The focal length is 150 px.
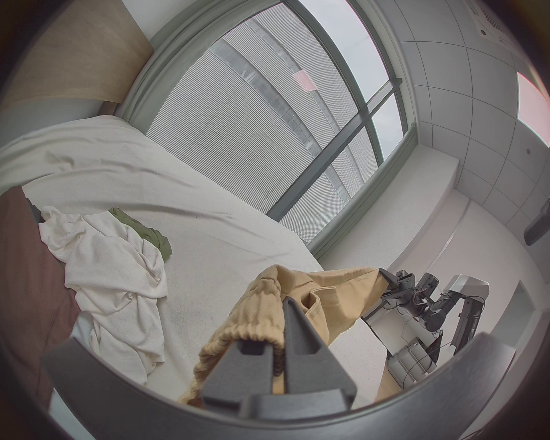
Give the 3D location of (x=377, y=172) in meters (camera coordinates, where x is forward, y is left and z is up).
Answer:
(1.720, -1.392, 0.643)

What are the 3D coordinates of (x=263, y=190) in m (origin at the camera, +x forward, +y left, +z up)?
(1.421, 0.112, 0.293)

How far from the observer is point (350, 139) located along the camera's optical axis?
52.88 inches

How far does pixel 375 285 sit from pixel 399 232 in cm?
192.5

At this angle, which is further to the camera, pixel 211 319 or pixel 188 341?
pixel 211 319

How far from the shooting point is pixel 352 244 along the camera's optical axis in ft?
6.366

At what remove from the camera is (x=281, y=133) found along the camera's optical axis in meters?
1.183

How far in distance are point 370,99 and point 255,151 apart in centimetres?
155.5

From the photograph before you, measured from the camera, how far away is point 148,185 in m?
0.410

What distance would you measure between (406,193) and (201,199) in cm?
247.8

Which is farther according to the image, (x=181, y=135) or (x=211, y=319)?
(x=181, y=135)

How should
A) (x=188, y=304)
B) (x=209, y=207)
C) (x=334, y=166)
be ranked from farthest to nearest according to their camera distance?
(x=334, y=166) → (x=209, y=207) → (x=188, y=304)

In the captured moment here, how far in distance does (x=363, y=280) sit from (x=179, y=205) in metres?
0.591

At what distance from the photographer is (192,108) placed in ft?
2.645

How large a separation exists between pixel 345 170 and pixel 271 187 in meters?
0.916

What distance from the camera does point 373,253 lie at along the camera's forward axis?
171.2 cm

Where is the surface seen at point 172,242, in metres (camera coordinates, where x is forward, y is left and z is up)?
(0.341, 0.267, -0.059)

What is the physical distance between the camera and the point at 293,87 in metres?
0.984

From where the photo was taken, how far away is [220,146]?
104.1cm

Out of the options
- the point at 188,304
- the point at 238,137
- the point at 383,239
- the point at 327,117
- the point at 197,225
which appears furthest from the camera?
the point at 383,239

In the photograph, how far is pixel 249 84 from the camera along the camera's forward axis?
861 mm

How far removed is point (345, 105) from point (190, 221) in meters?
1.789

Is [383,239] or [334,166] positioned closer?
[334,166]
